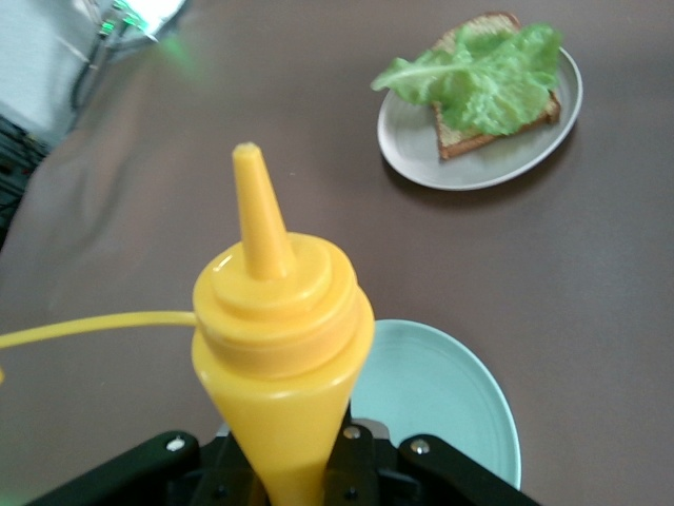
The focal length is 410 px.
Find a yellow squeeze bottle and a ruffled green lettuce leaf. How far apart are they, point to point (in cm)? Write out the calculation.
Yellow squeeze bottle: pixel (280, 316), depth ≈ 8.1 cm
Ruffled green lettuce leaf: pixel (484, 69), depth ≈ 38.7 cm
Difference in the image plane ≈ 24.2 cm
Depth difference = 38.7 − 8.1 = 30.6 cm
Distance = √(difference in the image plane² + depth difference²) = √(24.2² + 30.6²) = 39.0 cm
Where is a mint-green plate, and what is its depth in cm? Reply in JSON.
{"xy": [442, 411], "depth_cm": 32.4}
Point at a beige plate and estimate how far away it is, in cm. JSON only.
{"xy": [421, 160], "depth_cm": 43.7}
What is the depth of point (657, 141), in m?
0.346
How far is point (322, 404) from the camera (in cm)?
9.0
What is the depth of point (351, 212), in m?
0.453
